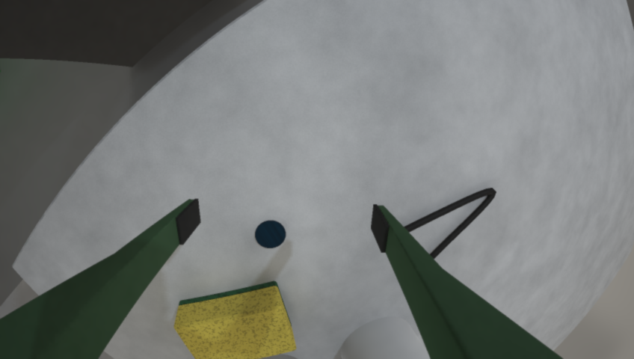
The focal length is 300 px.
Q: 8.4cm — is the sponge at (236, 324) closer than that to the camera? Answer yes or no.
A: no
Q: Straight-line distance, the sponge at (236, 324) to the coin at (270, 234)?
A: 7.7cm
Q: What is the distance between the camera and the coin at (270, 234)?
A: 22.5cm
